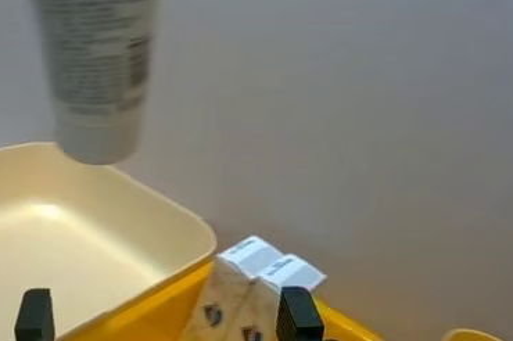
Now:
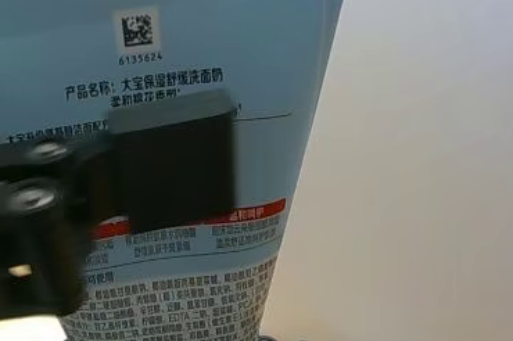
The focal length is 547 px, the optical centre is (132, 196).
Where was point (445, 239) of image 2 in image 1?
[367, 132]
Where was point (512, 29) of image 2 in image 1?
out of view
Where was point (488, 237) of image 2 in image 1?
[401, 130]
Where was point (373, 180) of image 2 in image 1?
[310, 81]
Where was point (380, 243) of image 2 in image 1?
[313, 137]
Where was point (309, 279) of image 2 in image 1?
[253, 170]
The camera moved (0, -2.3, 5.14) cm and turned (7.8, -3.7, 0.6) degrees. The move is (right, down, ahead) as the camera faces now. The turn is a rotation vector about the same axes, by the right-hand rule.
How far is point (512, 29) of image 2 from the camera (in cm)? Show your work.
In image 1: out of view, so can't triangulate
Depth ≈ 31.9 cm
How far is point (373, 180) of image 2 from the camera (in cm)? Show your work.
In image 1: (310, 81)
Lens distortion: small
With the camera's turn undone = (310, 81) rotated by (-7.8, 3.7, -0.6) degrees = (345, 153)
Shift in x = 345 - 373 = -28 px
Pixels from centre = 345 - 132 = 213 px
Depth = (focal length × move right - pixels from centre × move ahead) / shift = (547 × 0 - 213 × 5.14) / (-28) = (0 - 1094.82) / (-28) = -1094.82 / (-28) = 39.1 cm
